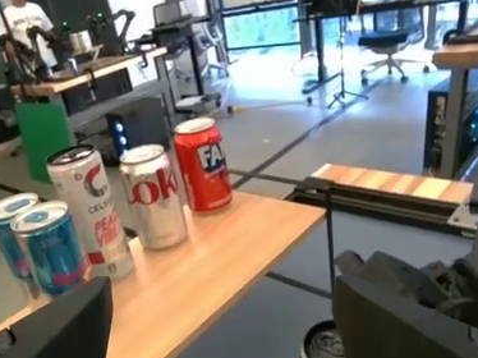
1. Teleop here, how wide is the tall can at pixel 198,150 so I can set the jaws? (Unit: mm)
about 56 mm
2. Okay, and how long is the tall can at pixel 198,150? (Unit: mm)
about 117 mm
